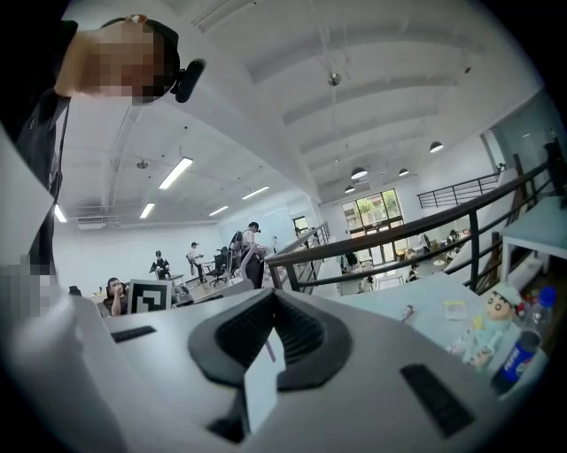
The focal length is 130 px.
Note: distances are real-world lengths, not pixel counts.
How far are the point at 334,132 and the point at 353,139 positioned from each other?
918mm

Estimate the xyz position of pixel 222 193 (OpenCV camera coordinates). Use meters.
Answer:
(-2.425, -1.394, 5.393)

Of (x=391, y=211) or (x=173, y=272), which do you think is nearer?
(x=173, y=272)

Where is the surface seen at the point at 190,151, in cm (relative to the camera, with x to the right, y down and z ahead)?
(-210.9, -175.1, 257.8)

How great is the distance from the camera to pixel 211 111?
73.1cm

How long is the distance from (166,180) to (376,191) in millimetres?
7964

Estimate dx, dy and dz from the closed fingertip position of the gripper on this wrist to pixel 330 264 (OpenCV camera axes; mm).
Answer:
(1219, 891, 2944)

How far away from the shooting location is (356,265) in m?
6.178

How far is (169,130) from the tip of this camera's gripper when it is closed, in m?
3.238

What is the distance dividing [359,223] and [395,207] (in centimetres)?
214.9

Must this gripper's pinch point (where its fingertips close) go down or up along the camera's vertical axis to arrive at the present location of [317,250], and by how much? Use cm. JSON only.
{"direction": "down", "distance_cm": 10.0}

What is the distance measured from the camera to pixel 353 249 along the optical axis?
28.29 inches

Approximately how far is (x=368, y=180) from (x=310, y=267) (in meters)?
5.820

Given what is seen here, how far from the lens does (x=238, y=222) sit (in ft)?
18.908

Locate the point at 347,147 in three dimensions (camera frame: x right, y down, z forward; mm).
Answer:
(2368, -2743, 3989)

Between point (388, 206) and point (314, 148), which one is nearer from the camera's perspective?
point (314, 148)

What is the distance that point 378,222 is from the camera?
18.677 ft

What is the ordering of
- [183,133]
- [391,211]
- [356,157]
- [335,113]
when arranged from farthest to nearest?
[391,211], [356,157], [335,113], [183,133]

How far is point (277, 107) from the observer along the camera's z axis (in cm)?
222.1

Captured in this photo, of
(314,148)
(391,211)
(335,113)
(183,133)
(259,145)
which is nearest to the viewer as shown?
(259,145)

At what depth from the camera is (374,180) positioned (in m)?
5.365

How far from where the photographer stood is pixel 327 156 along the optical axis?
4.433 m

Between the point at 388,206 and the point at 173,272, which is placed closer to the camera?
the point at 173,272

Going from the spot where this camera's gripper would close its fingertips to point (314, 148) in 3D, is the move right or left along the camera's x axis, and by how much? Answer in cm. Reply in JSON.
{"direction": "right", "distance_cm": 109.5}

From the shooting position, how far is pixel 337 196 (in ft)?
20.521

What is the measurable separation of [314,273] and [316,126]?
3.493 m

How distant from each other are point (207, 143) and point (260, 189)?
2.381 m
